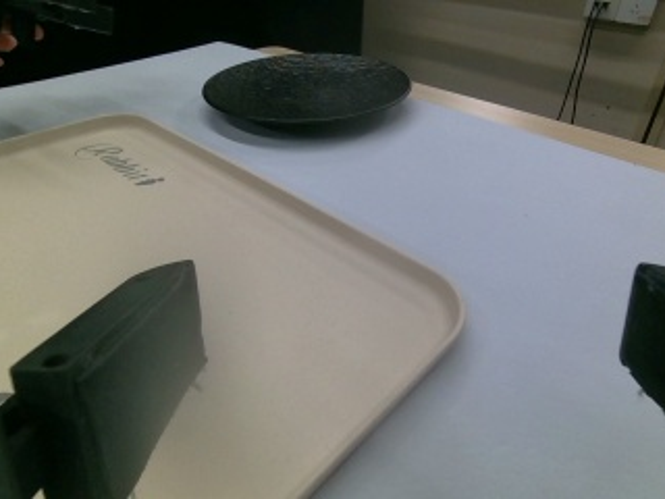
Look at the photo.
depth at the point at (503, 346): 0.213 meters
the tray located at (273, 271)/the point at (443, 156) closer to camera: the tray located at (273, 271)
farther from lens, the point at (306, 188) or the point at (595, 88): the point at (595, 88)
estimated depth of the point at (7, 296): 0.252 meters
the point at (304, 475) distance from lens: 0.169 meters
